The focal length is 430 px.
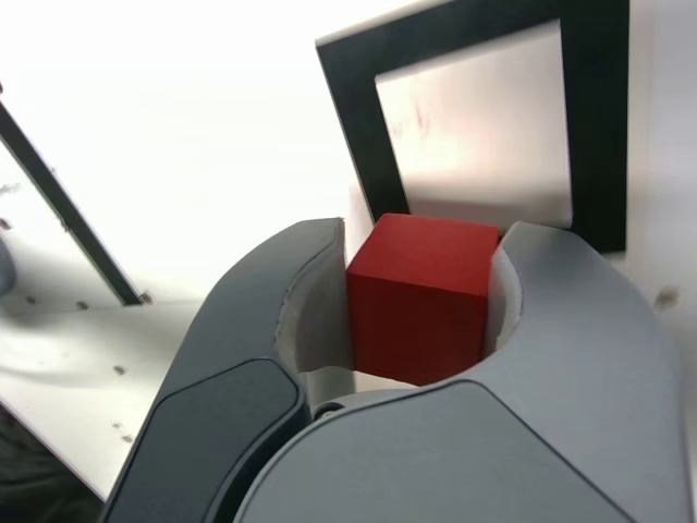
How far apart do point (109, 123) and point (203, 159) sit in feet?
0.16

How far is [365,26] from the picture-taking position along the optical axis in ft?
0.48

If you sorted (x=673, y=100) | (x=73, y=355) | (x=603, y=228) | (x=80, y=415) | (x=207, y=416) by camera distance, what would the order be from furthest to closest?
1. (x=80, y=415)
2. (x=73, y=355)
3. (x=603, y=228)
4. (x=673, y=100)
5. (x=207, y=416)

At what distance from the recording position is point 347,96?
162 mm

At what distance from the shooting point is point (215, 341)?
81 millimetres

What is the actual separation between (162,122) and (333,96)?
8.4cm

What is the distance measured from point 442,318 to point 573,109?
0.292ft

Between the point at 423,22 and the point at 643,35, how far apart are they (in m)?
0.07

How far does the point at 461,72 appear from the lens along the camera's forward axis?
146 millimetres

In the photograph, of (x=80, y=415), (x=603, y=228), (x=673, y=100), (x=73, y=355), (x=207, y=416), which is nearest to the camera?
(x=207, y=416)

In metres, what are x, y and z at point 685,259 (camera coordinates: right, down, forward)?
(0.129, -0.001, 0.160)

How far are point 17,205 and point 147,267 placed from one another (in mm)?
89

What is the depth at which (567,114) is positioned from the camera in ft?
0.47

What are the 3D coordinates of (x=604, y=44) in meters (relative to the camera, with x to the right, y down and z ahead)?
(0.080, -0.067, 0.130)

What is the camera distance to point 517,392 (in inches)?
2.40

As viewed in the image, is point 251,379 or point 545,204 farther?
point 545,204

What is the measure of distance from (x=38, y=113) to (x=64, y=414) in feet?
1.10

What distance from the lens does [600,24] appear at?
0.13 metres

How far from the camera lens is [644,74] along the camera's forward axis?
13.1 centimetres

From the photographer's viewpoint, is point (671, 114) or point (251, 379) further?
point (671, 114)

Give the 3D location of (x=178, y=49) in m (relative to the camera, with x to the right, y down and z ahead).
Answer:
(-0.068, -0.086, 0.170)

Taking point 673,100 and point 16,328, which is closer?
point 673,100

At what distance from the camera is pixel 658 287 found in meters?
0.17
